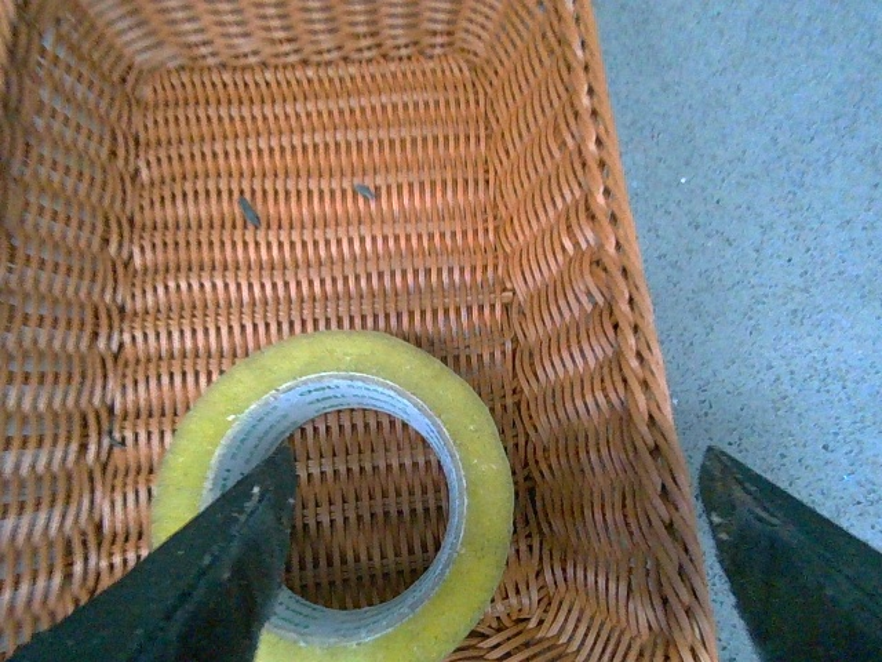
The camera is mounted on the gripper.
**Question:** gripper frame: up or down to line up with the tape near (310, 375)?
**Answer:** down

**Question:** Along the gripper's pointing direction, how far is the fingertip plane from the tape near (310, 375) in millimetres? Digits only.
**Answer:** 67

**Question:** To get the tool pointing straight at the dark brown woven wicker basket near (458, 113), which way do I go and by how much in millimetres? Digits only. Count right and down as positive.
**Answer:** (-1, -31)

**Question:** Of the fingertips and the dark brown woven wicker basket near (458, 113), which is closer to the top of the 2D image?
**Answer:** the dark brown woven wicker basket near (458, 113)

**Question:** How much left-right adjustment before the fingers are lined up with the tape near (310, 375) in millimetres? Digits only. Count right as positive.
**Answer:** -49

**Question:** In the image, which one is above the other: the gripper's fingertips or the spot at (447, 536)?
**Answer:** the gripper's fingertips

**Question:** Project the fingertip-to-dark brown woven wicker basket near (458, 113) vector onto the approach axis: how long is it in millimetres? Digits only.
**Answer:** 205

